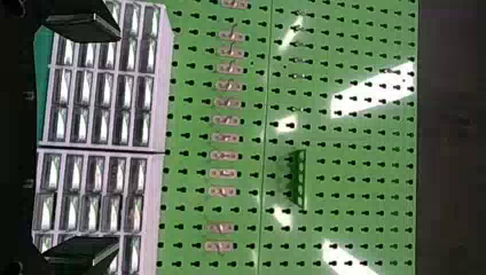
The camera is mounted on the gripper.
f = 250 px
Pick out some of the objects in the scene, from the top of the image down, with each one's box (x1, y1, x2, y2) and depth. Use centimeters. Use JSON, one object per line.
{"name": "green slotted tool holder", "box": [156, 0, 418, 275], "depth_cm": 73.9}
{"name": "green pegboard", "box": [259, 0, 417, 275], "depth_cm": 75.7}
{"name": "green pegboard", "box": [159, 0, 272, 274], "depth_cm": 68.7}

